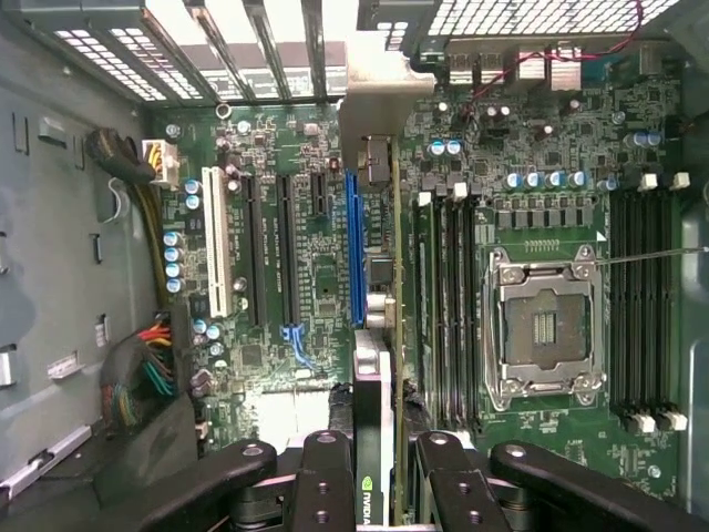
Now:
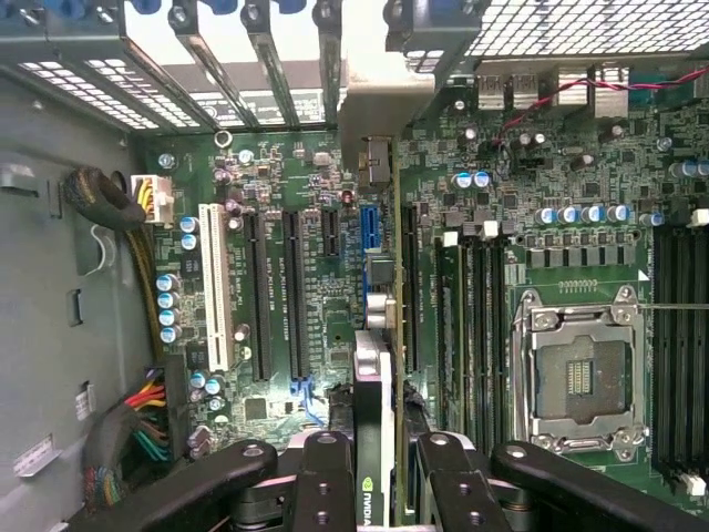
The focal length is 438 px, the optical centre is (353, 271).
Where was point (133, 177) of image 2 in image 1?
[144, 142]
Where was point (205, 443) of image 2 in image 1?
[206, 385]
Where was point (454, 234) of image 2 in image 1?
[428, 194]
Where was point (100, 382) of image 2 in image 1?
[115, 317]
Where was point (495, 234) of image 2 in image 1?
[465, 195]
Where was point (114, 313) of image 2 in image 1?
[127, 261]
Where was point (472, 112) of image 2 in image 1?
[445, 88]
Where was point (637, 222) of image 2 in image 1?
[595, 187]
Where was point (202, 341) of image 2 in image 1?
[203, 293]
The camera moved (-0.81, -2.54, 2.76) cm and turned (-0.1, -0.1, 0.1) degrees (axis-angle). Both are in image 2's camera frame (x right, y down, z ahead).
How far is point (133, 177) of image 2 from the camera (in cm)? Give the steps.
Match in image 1: (144, 142)
Lens distortion: small
Corrected for the turn = (144, 142) rotated by (0.1, 0.1, -0.1) degrees = (145, 142)
Shift in y = 142 - 177 = -35 px
Pixels from centre = 142 - 271 = -129 px
Depth = (focal length × move down - pixels from centre × move ahead) / shift = (438 × (-2.54) - (-129) × 2.76) / (-35) = (-1112.52 - (-356.04)) / (-35) = -756.48 / (-35) = 21.6 cm
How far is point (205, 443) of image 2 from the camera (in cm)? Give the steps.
Match in image 1: (206, 385)
Lens distortion: small
Corrected for the turn = (206, 385) rotated by (0.1, 0.1, -0.1) degrees = (207, 384)
Shift in y = 384 - 443 = -59 px
Pixels from centre = 384 - 271 = 113 px
Depth = (focal length × move down - pixels from centre × move ahead) / shift = (438 × (-2.54) - 113 × 2.76) / (-59) = (-1112.52 - 311.88) / (-59) = -1424.4 / (-59) = 24.1 cm
